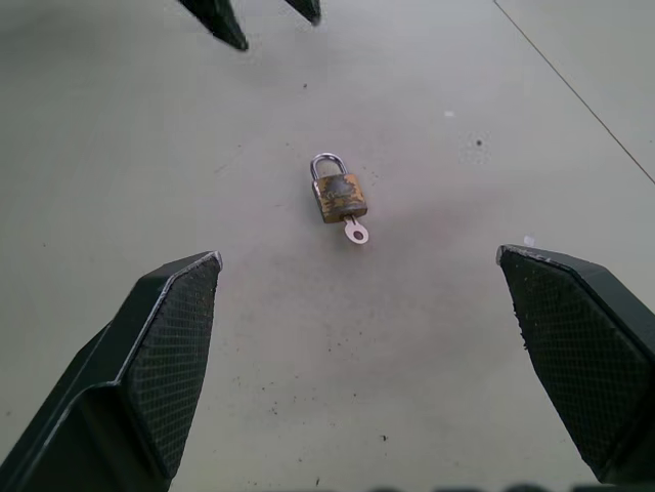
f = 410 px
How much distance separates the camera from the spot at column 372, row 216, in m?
Roughly 0.217 metres from the viewpoint.
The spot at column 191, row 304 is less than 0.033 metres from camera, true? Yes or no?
no
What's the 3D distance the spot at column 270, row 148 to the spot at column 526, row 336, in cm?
They're about 18.5 centimetres apart.
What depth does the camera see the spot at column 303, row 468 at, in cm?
Somewhere near 15.3 centimetres.
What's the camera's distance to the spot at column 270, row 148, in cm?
23.8 centimetres.
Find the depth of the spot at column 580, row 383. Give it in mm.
I'd estimate 71 millimetres.
